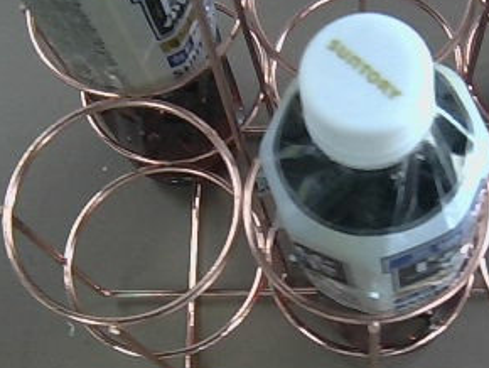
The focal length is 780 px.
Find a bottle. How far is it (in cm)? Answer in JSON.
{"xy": [376, 151], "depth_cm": 17.6}
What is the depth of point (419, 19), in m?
0.42
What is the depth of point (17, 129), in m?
0.43
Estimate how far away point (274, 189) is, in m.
0.21
